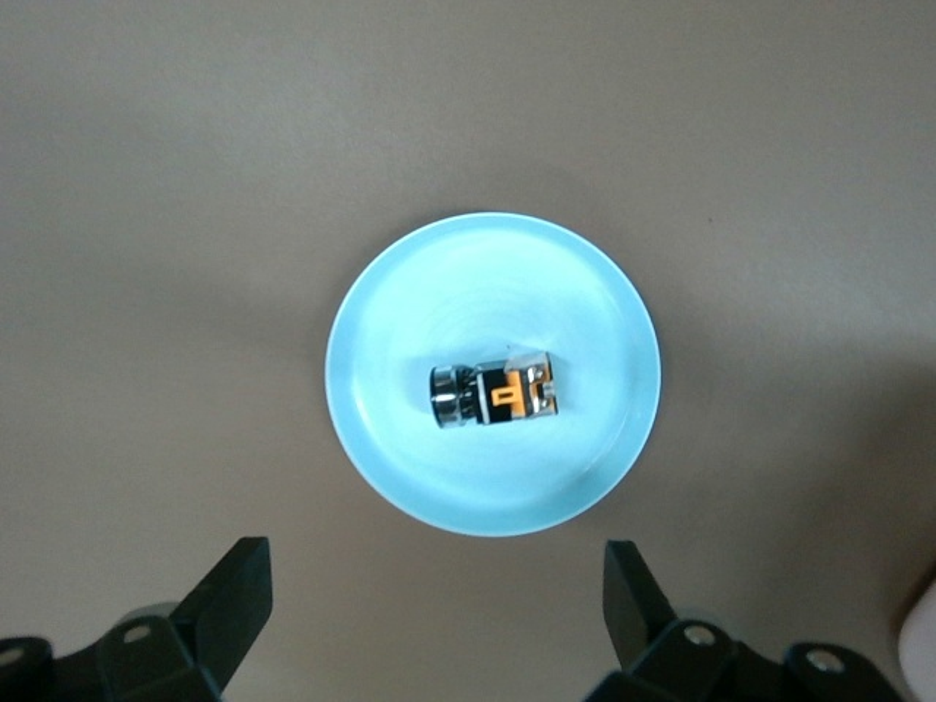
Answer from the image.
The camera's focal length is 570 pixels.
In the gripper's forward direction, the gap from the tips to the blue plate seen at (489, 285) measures 16.4 centimeters.
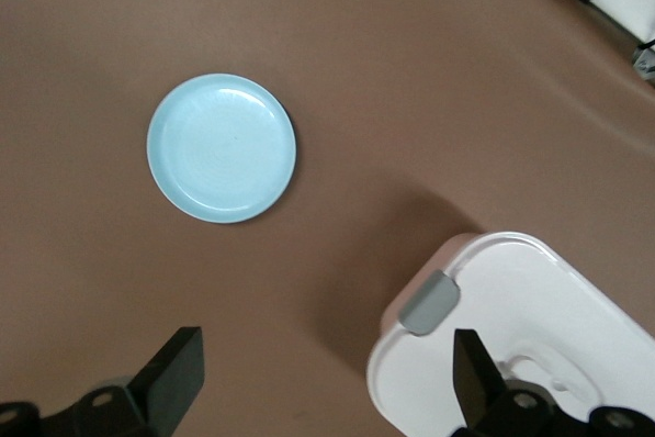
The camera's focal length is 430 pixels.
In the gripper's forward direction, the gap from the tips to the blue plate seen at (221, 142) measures 39.0 centimeters.
